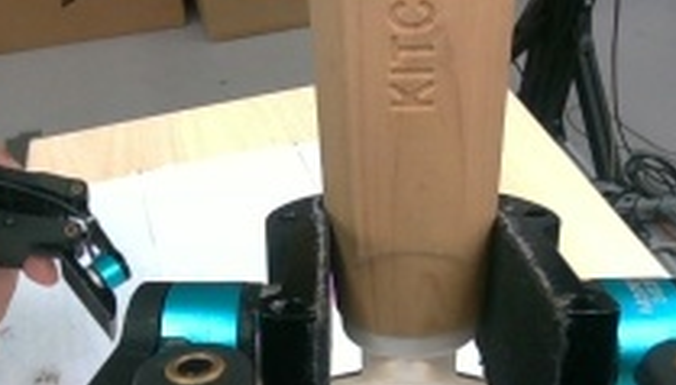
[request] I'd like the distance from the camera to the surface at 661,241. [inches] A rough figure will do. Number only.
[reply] 54
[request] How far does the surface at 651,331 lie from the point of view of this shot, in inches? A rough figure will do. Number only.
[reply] 3
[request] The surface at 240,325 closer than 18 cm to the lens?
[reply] Yep
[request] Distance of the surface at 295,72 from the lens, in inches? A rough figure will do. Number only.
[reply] 74
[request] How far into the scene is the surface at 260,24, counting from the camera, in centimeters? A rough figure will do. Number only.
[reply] 202
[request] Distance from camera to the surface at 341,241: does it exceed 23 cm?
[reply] Nope
